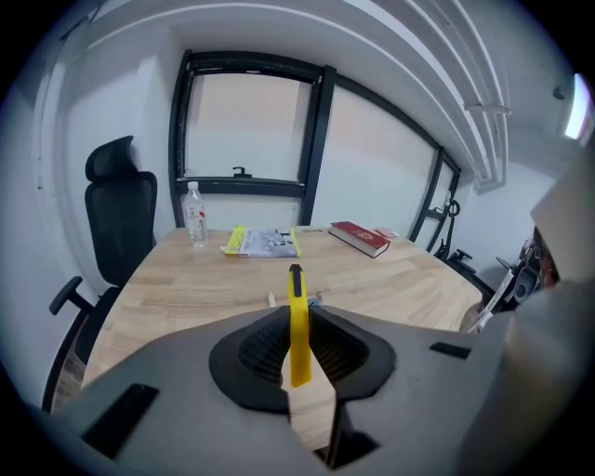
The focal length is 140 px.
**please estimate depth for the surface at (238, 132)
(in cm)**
That's 72.7cm.

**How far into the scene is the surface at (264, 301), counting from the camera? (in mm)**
That's 315mm.

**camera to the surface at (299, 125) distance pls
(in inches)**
Roughly 31.6in from the viewpoint.

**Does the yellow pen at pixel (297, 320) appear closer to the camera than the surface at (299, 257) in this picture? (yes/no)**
Yes.

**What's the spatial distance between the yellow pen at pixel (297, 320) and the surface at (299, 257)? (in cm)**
Close to 39.9cm.

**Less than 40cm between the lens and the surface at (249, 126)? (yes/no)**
No.

